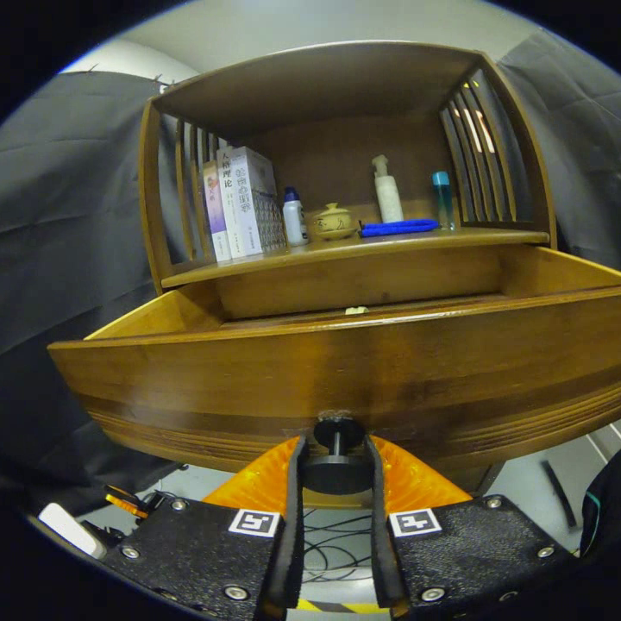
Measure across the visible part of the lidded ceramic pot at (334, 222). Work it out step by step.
Real span ≈ 8.9 cm
Edges: (312, 222), (357, 222)
Span in pixels = 357 − 312 = 45 px
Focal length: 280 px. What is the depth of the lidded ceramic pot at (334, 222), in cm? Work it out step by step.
Distance from the camera = focal length × real span / span in pixels = 280 × 8.9 / 45 = 55.4 cm
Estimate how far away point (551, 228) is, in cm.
26.2
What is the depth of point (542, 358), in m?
0.117
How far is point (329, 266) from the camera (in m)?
0.408
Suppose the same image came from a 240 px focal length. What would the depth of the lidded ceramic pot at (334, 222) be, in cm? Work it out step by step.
Distance from the camera = focal length × real span / span in pixels = 240 × 8.9 / 45 = 47.5 cm
